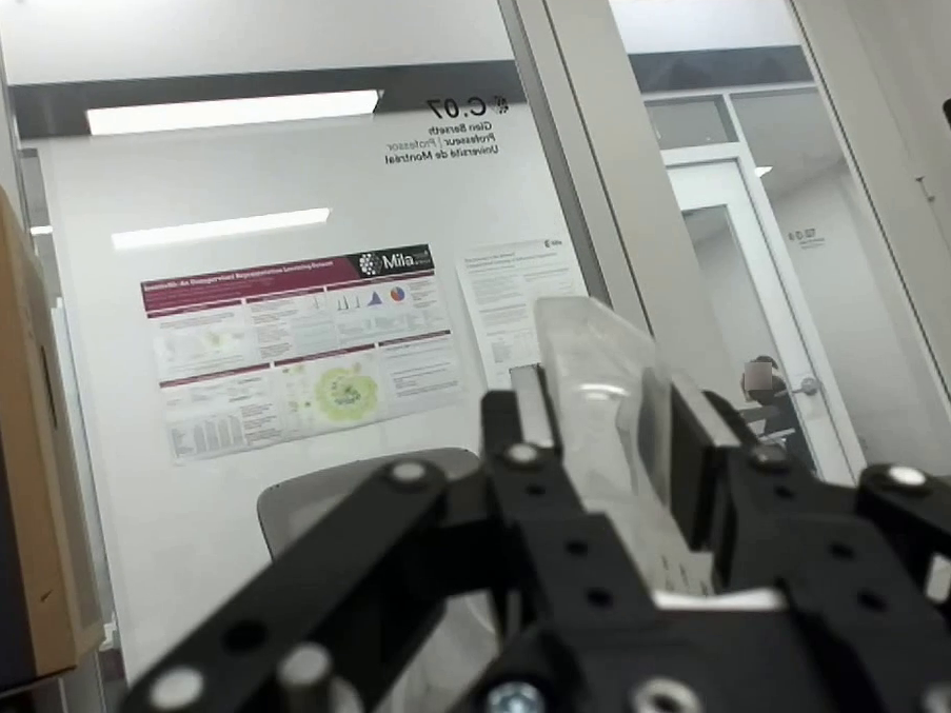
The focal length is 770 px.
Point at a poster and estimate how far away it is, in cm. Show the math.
Position in the image: (305, 351)
Opposite edges: (158, 373), (448, 318)
Apparent size = √((448 − 158)² + (373 − 318)²) = 295 px
Physical size ≈ 80.0 cm
Depth = focal length × physical size / apparent size = 770 × 80.0 / 295 = 208.8 cm
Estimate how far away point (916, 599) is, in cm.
9.0
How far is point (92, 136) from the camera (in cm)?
187.2
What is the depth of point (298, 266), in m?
2.154
